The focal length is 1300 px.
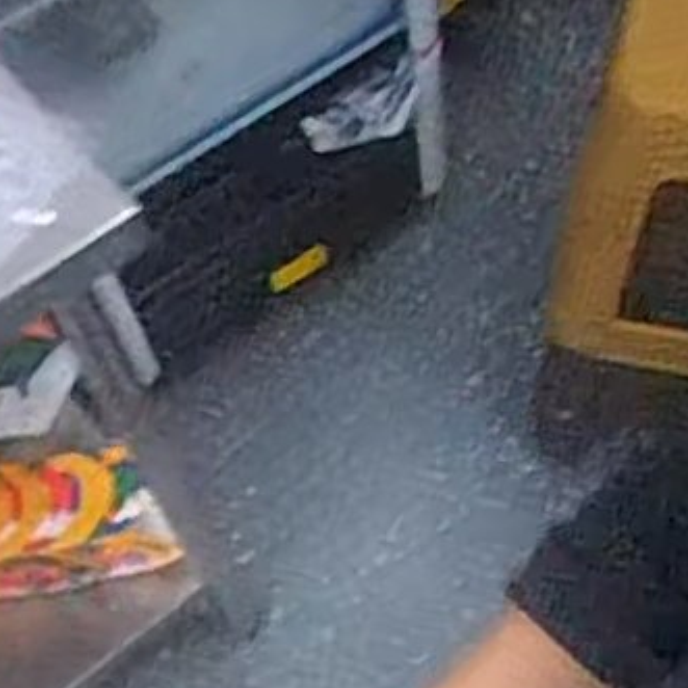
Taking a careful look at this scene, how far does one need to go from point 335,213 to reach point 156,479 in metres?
0.375

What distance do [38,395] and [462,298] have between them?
53.9 centimetres

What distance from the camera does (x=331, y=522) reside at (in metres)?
1.552

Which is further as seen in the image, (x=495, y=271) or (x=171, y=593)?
(x=495, y=271)

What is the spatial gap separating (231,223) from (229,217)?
1.1 cm

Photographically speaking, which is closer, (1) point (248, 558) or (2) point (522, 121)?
(1) point (248, 558)

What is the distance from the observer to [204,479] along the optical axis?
1538 mm

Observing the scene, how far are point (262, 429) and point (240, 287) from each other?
0.171 m

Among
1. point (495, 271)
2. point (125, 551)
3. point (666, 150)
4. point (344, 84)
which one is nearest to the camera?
point (666, 150)

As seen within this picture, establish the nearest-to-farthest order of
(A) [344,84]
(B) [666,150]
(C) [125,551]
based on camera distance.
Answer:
(B) [666,150], (C) [125,551], (A) [344,84]

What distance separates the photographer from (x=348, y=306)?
64.70 inches

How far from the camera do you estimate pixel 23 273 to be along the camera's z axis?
81.4 centimetres

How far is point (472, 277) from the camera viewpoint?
5.519 feet

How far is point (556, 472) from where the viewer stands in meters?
1.448

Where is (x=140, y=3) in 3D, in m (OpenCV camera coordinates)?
(-0.204, -0.344, 1.373)

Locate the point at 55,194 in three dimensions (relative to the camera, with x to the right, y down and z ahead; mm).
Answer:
(-172, -89, 812)

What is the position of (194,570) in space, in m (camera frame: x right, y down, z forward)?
(-0.156, 0.238, 1.381)

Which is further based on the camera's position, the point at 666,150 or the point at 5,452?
the point at 5,452

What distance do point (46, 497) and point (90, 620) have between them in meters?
0.188

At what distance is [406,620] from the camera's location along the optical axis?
4.911 ft

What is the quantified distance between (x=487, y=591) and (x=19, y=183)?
0.877m

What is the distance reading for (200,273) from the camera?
5.005 feet

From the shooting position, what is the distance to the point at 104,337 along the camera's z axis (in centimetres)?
149.2
